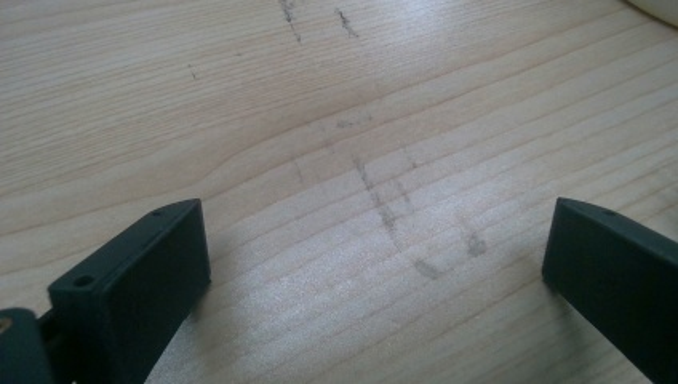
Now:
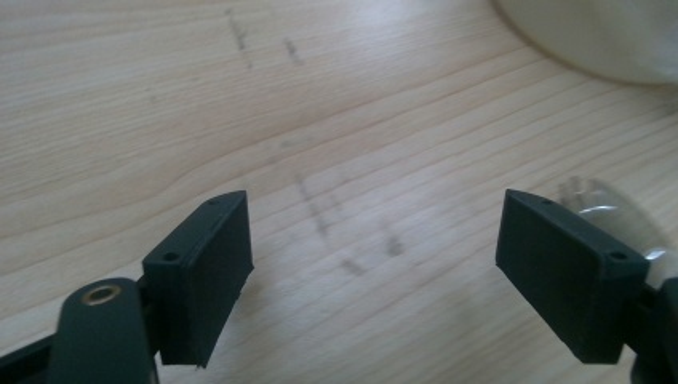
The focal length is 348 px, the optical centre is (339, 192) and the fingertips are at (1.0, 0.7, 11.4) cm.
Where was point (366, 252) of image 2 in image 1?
[442, 250]
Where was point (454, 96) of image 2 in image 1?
[537, 69]
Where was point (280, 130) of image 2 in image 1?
[335, 109]
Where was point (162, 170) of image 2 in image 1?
[205, 153]
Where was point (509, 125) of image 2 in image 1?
[607, 102]
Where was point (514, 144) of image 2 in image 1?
[615, 124]
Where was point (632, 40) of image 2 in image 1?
out of view
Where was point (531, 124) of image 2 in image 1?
[636, 99]
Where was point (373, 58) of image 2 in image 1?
[437, 28]
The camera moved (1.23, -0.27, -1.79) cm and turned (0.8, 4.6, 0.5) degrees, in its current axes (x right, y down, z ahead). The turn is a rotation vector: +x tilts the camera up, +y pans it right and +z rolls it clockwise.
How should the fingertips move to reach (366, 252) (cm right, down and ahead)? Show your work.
Same point in image 1: (442, 250)
Lens distortion: small
Without the rotation = (442, 250) rotated by (-0.8, -4.6, -0.5) degrees = (413, 253)
Shift in x = 413 - 366 = 47 px
Pixels from centre = 413 - 339 = 74 px
Depth = (focal length * move right - pixels from centre * move ahead) / shift = (348 * 1.23 - 74 * (-1.79)) / 47 = (428.04 - (-132.46)) / 47 = 560.5 / 47 = 11.9 cm
Right of the camera = (x - centre x) * depth / focal length = (366 - 339) * 11.9 / 348 = 0.9 cm
Down from the camera = (y - centre y) * depth / focal length = (252 - 192) * 11.9 / 348 = 2.1 cm
From the fingertips = (right, down, depth) - fingertips = (0.9, 2.1, 11.9) - (1.0, 0.7, 11.4) = (-0.1, 1.4, 0.5) cm
Between the fingers? maybe
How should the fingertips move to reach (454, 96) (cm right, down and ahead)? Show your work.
Same point in image 1: (537, 69)
Lens distortion: small
Without the rotation = (537, 69) rotated by (-0.8, -4.6, -0.5) degrees = (500, 78)
Shift in x = 500 - 454 = 46 px
Pixels from centre = 500 - 339 = 161 px
Depth = (focal length * move right - pixels from centre * move ahead) / shift = (348 * 1.23 - 161 * (-1.79)) / 46 = (428.04 - (-288.19)) / 46 = 716.23 / 46 = 15.6 cm
Right of the camera = (x - centre x) * depth / focal length = (454 - 339) * 15.6 / 348 = 5.2 cm
Down from the camera = (y - centre y) * depth / focal length = (96 - 192) * 15.6 / 348 = -4.3 cm
From the fingertips = (right, down, depth) - fingertips = (5.2, -4.3, 15.6) - (1.0, 0.7, 11.4) = (4.2, -5.0, 4.2) cm
Between the fingers? no
